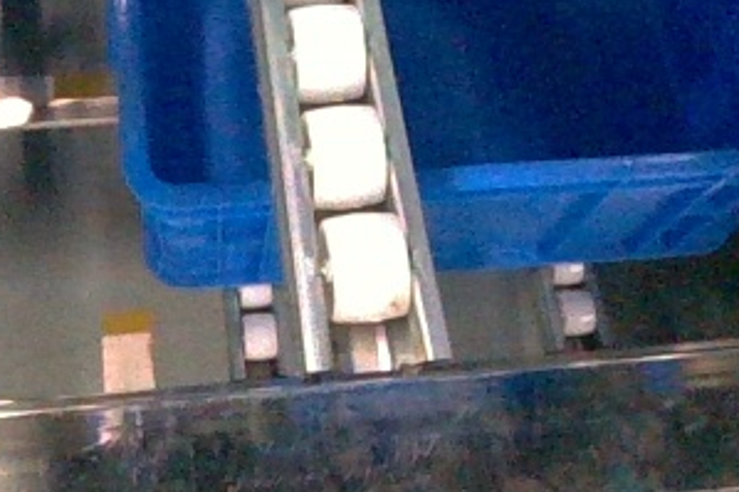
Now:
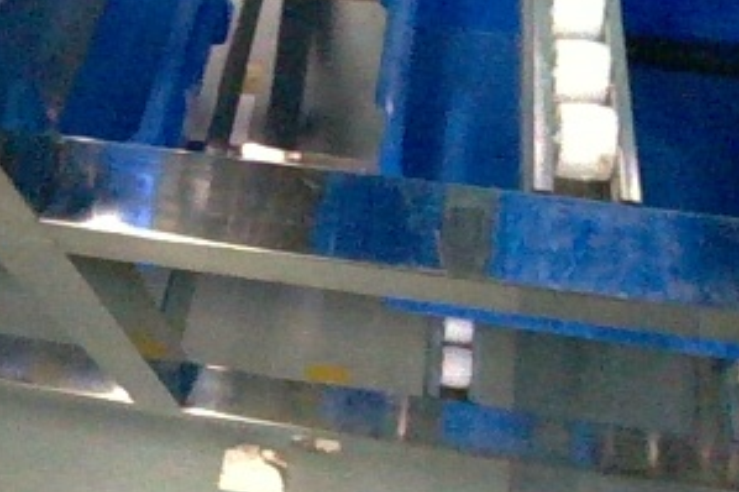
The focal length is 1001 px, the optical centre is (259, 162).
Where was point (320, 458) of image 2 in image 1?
hidden
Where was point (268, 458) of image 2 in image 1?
hidden
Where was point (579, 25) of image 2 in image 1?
[332, 85]
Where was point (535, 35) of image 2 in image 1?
[276, 100]
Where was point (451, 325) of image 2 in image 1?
[246, 292]
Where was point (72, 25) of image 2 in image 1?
out of view
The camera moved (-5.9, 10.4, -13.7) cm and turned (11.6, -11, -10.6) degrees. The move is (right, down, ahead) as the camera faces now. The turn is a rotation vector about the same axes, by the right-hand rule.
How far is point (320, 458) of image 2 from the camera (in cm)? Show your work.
In image 1: hidden, so can't triangulate
Depth: about 95.6 cm
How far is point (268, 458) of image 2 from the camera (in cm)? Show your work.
In image 1: hidden, so can't triangulate
Depth: about 95.9 cm
